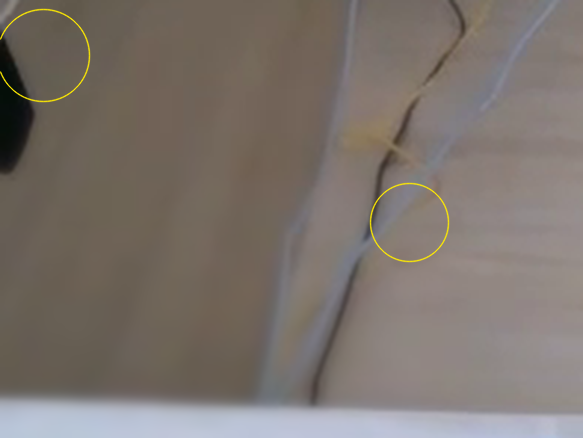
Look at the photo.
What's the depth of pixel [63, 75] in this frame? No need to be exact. Estimated at 21 inches.
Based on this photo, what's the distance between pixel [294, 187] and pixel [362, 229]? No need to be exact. Best guess: 3 inches.
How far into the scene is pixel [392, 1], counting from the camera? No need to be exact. Pixel [392, 1] sits about 48 inches away.
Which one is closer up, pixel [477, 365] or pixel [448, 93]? The closer one is pixel [477, 365].
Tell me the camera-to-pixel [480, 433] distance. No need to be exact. I'd say 10 inches.
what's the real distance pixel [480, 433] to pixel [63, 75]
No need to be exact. Somewhere around 14 inches.
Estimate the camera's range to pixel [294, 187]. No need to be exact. Somewhere near 38 inches.
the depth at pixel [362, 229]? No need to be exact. About 39 inches.
